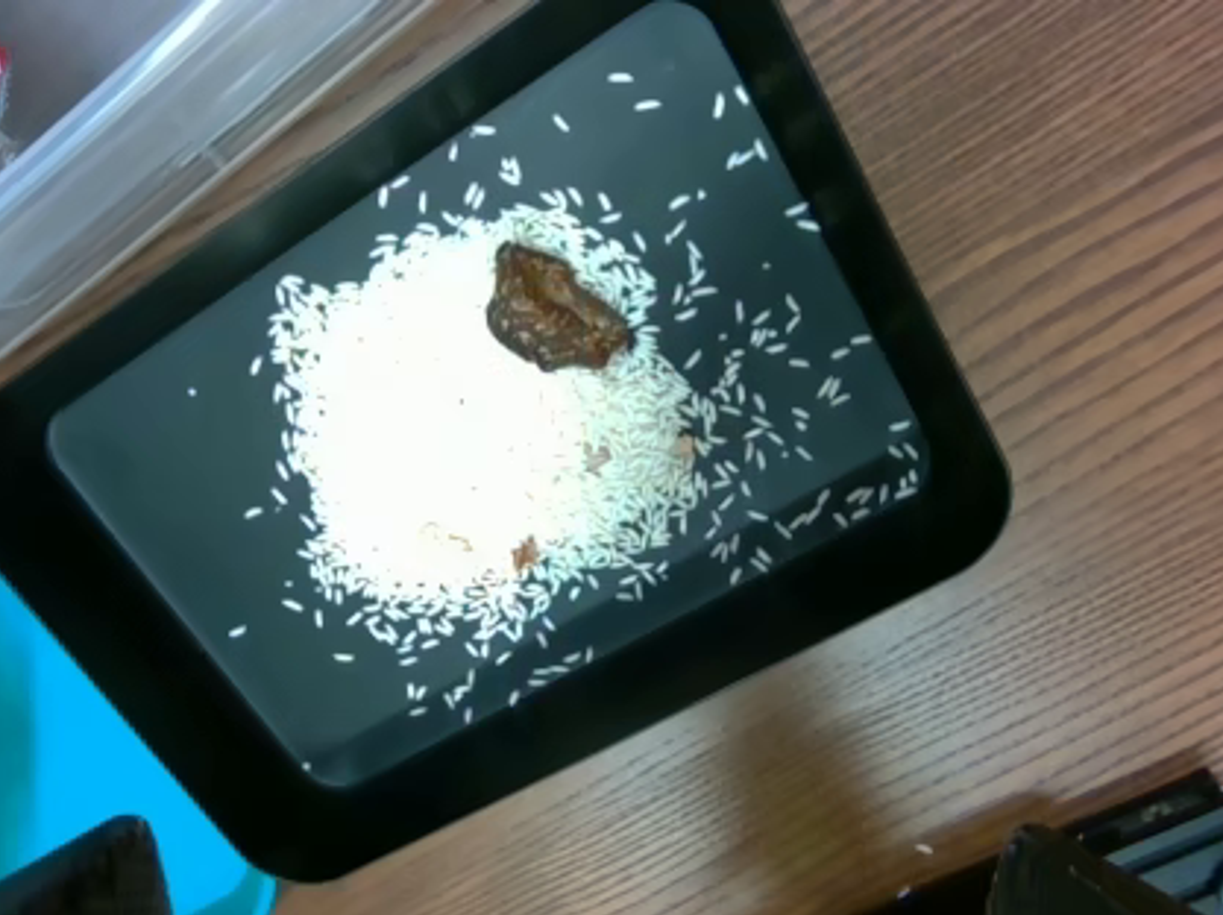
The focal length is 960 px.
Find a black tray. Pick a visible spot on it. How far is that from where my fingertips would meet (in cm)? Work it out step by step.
Where the fingertips would meet: at (570, 873), depth ≈ 9.5 cm
Black tray: at (101, 464), depth ≈ 31.6 cm
Ahead = object depth − fingertip depth = 31.6 − 9.5 = 22.1 cm
Right of the fingertips ≈ -15.7 cm
Down from the fingertips ≈ -5.5 cm
Straight-line distance = √(ahead² + right² + down²) = √(22.1² + (-15.7)² + (-5.5)²) = 27.7 cm
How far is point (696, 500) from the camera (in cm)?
30.6
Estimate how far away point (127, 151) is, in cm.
22.6
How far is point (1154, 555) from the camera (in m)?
0.306
